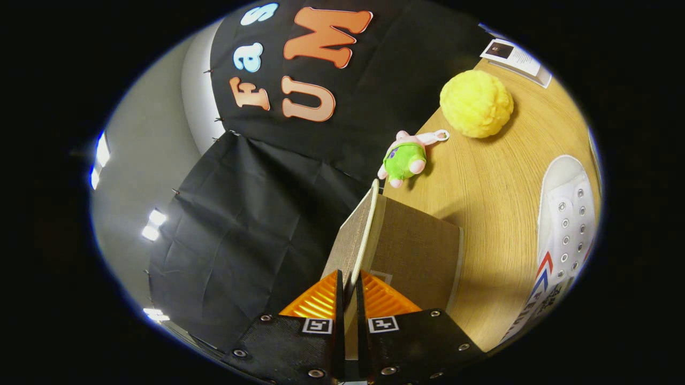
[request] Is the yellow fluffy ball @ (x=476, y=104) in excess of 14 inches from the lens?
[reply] No
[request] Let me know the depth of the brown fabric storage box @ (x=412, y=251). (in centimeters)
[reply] The depth is 18.0 centimeters.
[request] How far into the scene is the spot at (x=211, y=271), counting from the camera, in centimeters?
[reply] 69.9 centimeters from the camera.
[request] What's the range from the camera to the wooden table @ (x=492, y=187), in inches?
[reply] Depth: 8.4 inches.
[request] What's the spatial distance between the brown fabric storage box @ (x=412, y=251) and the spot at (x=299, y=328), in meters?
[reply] Looks like 0.155 meters.
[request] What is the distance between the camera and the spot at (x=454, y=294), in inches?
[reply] About 7.4 inches from the camera.
